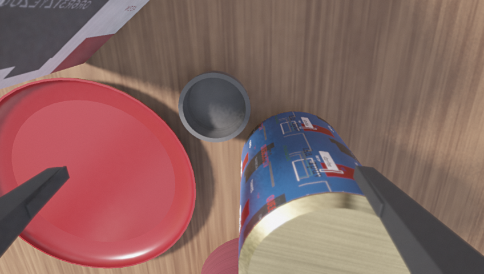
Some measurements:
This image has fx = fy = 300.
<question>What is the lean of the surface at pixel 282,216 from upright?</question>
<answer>45°</answer>
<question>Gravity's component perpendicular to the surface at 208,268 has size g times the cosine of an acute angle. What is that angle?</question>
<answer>90°</answer>
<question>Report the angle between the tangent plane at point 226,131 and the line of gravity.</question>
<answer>5°</answer>
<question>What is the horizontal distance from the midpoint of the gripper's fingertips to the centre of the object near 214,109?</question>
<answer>0.3 inches</answer>
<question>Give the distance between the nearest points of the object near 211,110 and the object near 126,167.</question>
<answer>0.5 inches</answer>
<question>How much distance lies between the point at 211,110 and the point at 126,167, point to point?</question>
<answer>3.2 inches</answer>
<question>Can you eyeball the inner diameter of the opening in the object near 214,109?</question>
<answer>1.6 inches</answer>
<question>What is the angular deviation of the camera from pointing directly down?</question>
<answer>22°</answer>
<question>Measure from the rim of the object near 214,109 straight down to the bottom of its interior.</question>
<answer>0.6 inches</answer>
